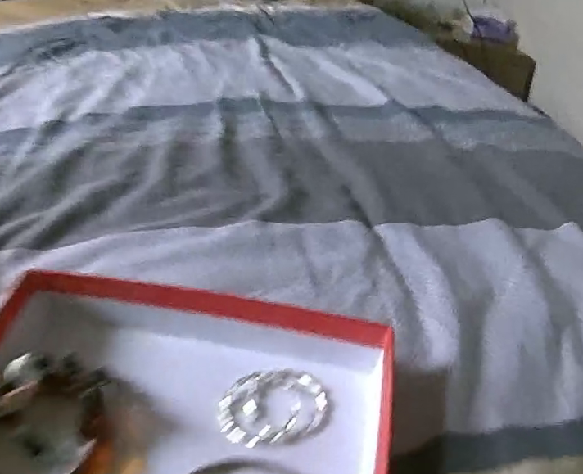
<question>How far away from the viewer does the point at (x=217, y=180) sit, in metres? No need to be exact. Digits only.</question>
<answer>0.41</answer>
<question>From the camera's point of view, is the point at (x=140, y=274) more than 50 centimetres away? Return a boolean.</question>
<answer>false</answer>
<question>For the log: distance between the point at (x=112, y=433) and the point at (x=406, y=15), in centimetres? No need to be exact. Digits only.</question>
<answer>185</answer>
